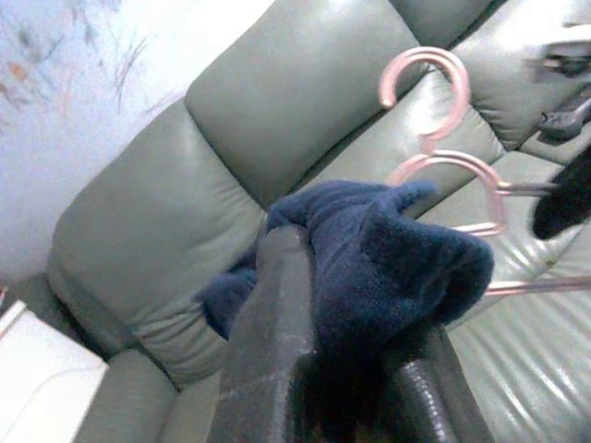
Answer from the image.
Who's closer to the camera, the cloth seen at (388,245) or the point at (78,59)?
Measured from the camera, the closer of the cloth seen at (388,245) and the point at (78,59) is the cloth seen at (388,245).
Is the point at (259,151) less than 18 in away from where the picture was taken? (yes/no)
no
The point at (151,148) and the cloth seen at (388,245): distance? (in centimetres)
The distance from the point at (151,148) to the cloth seen at (388,245) is 95.0 cm.
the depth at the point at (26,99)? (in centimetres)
Measured from the camera, the point at (26,99) is 104.0 cm away.
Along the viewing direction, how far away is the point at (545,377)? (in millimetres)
The depth of the point at (545,377) is 454 mm.
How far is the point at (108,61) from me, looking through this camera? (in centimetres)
In camera coordinates, the point at (108,61) has a depth of 100.0 cm.
